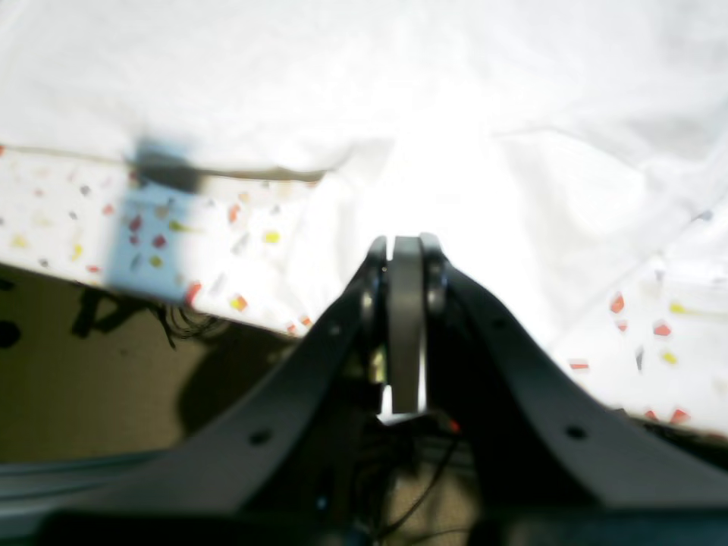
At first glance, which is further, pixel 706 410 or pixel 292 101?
pixel 292 101

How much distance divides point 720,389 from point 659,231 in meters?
0.087

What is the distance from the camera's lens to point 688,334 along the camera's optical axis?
0.197 meters

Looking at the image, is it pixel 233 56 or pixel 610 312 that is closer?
pixel 610 312

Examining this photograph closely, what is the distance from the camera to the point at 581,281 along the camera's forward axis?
0.712 feet

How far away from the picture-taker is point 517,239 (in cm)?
23.2

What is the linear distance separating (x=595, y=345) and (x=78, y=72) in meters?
0.419

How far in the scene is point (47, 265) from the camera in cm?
32.1

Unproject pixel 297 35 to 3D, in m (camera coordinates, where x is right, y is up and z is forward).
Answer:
(-0.047, 0.172, 0.307)

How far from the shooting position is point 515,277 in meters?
0.226

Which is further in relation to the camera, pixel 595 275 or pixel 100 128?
pixel 100 128

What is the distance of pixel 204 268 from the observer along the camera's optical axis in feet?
0.926

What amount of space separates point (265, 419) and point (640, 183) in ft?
0.805

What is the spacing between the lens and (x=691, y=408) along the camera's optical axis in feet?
0.621

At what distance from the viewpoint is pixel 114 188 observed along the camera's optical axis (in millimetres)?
320

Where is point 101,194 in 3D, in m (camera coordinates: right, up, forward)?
(-0.186, 0.057, 0.322)

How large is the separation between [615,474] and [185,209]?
0.300m

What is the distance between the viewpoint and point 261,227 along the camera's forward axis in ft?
0.898

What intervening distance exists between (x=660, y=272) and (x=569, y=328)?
6.0 centimetres

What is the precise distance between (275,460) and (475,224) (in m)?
0.209

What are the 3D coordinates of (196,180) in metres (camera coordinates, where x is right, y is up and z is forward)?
(-0.114, 0.064, 0.304)
